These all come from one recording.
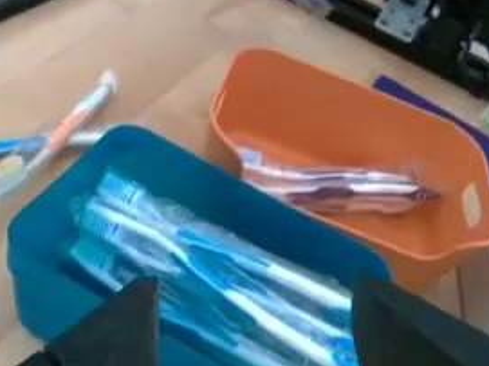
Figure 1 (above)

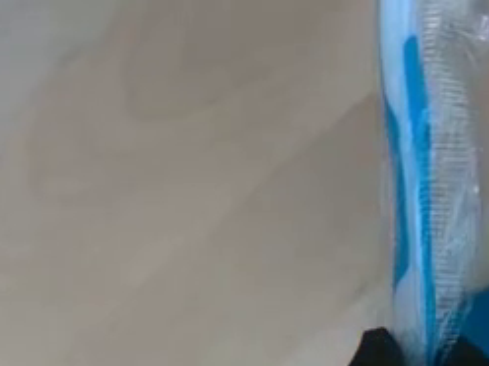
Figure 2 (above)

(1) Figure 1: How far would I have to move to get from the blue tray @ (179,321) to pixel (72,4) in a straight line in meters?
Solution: 0.393 metres
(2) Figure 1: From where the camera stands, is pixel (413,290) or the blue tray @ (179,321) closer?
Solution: The blue tray @ (179,321)
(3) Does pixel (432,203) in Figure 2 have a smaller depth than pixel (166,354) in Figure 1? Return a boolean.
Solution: True
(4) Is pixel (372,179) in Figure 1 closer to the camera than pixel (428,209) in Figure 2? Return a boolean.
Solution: False
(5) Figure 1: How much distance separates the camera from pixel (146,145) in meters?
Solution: 0.353 metres
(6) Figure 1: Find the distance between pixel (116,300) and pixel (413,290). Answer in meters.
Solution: 0.346 metres
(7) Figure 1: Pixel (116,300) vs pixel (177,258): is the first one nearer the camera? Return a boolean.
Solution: True
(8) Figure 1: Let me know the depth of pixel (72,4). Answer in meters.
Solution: 0.567 metres
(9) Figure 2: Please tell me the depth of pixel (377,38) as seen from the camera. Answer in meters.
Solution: 0.141 metres
